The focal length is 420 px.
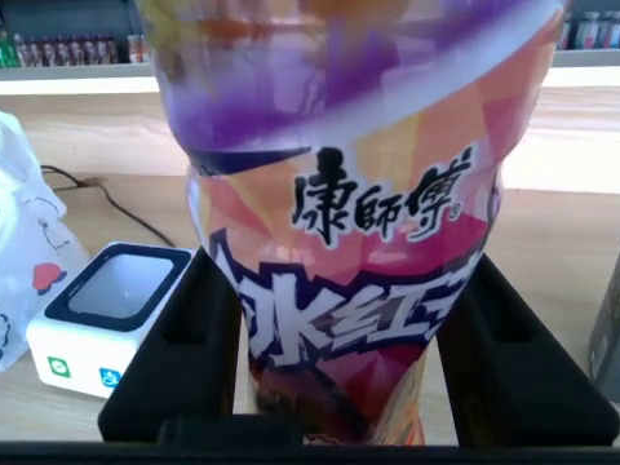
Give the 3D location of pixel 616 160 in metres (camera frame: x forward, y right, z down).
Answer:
(0.539, 0.390, -0.091)

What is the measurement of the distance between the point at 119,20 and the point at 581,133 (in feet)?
7.682

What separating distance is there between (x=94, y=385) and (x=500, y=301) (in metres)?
0.291

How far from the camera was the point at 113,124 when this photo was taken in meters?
0.672

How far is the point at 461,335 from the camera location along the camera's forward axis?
9.0 centimetres

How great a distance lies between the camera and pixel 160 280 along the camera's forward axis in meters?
0.325

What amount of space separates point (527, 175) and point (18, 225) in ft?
1.925

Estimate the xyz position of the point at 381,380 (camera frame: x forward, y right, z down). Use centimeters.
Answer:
(8.7, 1.5, 3.0)

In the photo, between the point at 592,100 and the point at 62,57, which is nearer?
the point at 592,100

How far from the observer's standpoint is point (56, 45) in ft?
6.965

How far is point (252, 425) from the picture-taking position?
0.197 ft

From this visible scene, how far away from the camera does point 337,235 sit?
6.8cm

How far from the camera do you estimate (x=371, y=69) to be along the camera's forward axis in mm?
55

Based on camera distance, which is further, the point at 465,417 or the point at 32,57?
the point at 32,57

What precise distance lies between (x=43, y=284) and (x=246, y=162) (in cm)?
37.3

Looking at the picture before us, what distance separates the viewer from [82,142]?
0.703 m

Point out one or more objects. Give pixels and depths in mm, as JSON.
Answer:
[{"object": "bottle", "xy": [342, 258], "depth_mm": 70}, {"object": "scanner", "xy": [113, 317], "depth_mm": 296}]

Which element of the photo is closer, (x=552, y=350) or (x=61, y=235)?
(x=552, y=350)
